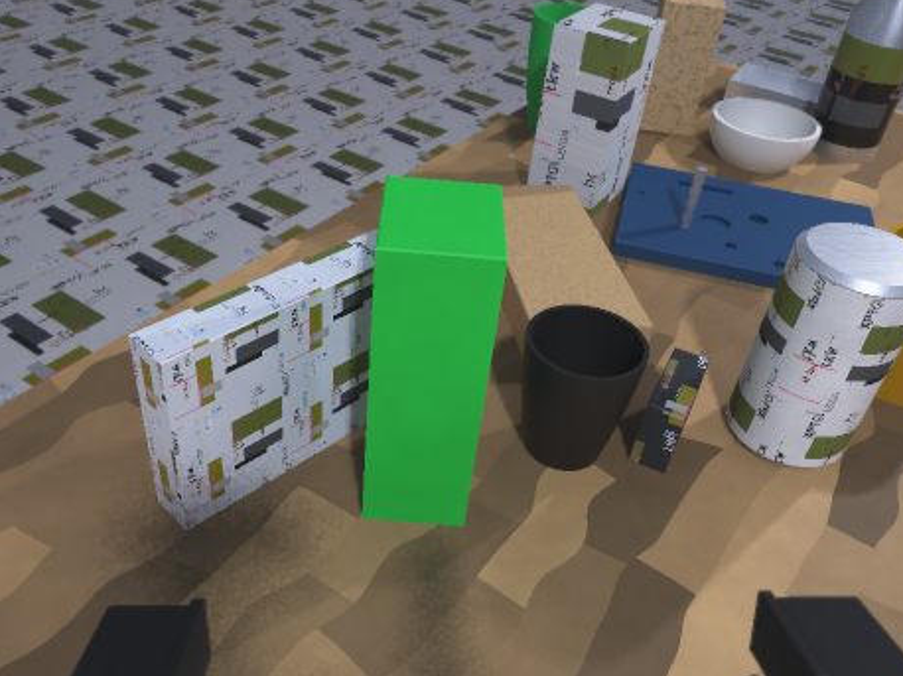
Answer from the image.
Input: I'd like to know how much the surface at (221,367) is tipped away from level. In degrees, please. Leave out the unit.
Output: 90
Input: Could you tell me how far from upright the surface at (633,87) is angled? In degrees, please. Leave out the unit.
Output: 0
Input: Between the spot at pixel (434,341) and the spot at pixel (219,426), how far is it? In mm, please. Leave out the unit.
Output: 110
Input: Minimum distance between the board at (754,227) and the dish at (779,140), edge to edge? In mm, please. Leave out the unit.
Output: 41
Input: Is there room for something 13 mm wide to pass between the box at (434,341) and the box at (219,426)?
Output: No
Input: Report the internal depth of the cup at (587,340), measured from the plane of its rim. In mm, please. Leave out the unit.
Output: 64
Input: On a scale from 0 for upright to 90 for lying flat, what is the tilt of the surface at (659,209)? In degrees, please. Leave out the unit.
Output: 90
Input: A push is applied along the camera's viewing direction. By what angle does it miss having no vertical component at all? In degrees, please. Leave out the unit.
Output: 37
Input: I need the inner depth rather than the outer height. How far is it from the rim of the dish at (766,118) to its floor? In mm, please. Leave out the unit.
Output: 29
